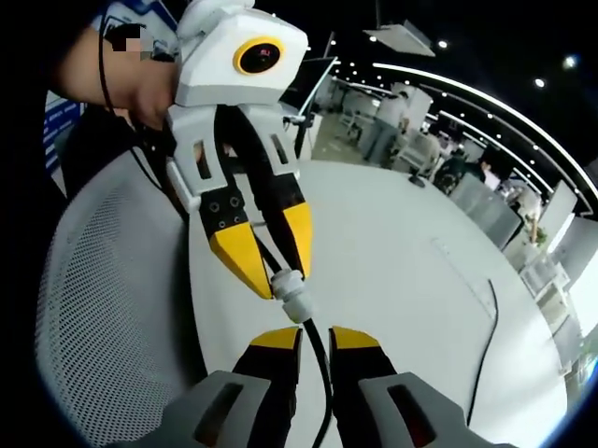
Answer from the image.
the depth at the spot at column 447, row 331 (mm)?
263
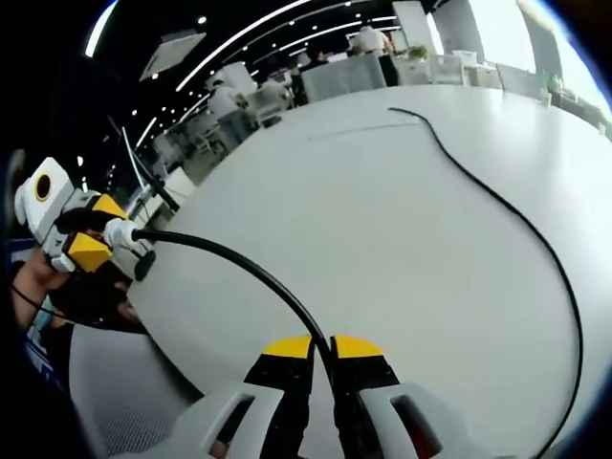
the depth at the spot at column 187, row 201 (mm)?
614
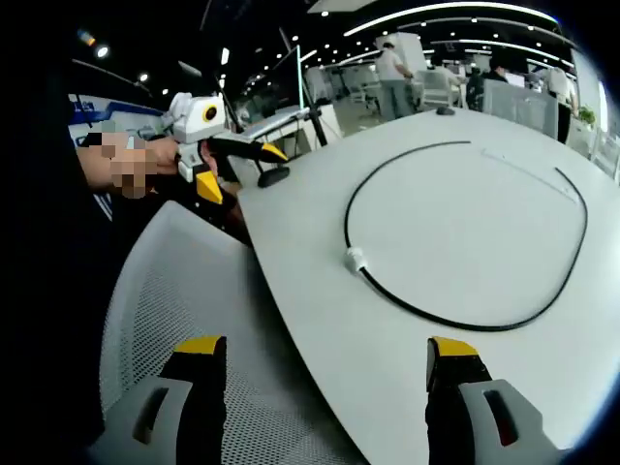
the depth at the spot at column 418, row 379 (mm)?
134
